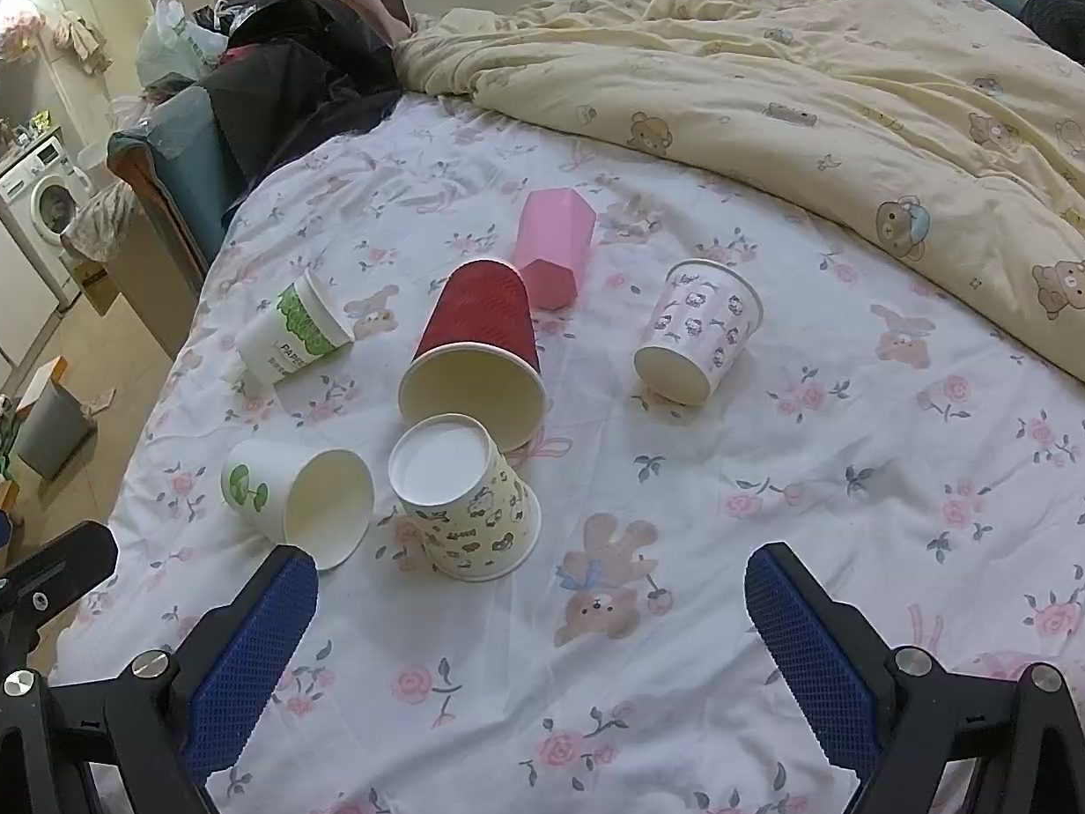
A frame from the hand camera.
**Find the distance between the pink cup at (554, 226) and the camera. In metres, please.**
0.418 m

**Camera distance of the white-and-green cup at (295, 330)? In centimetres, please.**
38.7 cm

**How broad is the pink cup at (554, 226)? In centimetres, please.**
5.8 cm

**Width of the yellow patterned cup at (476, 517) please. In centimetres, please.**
5.3 cm

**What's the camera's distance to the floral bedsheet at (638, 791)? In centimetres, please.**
18.3 cm

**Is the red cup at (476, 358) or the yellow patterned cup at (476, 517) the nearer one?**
The yellow patterned cup

